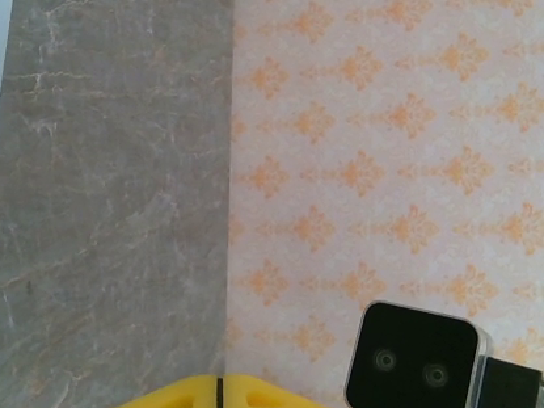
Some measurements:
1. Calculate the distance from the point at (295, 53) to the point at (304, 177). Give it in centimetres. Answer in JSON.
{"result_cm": 17.5}
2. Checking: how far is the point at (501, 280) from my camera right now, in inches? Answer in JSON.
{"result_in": 24.7}
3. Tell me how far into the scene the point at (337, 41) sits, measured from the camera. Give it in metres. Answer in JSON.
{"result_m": 0.707}
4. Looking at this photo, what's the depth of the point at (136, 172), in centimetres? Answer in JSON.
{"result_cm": 42.9}
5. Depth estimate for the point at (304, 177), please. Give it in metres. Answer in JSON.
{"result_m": 0.697}
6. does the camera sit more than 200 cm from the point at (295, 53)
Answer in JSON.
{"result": false}
